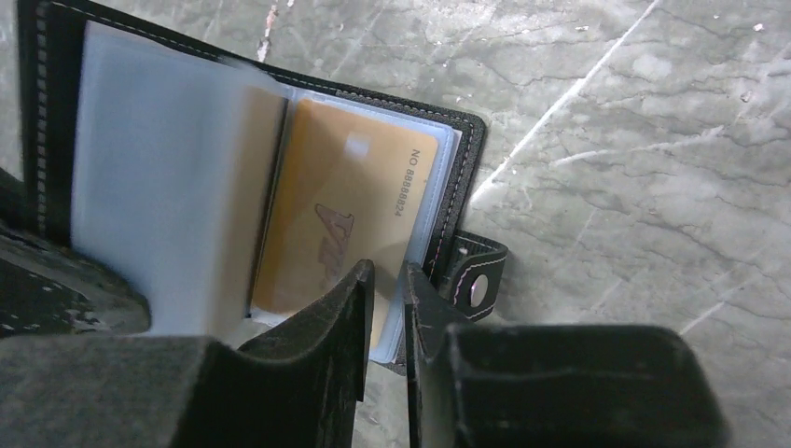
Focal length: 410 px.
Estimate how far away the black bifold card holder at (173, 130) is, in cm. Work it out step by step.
Physical size ≈ 13.5 cm
Edges: (23, 138), (499, 279)
Size in the image = √((499 − 23)² + (279 − 138)²) = 496 px
Distance = focal length × physical size / size in the image = 410 × 13.5 / 496 = 11.2 cm
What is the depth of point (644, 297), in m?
0.125
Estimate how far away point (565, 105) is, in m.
0.131
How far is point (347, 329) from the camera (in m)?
0.091
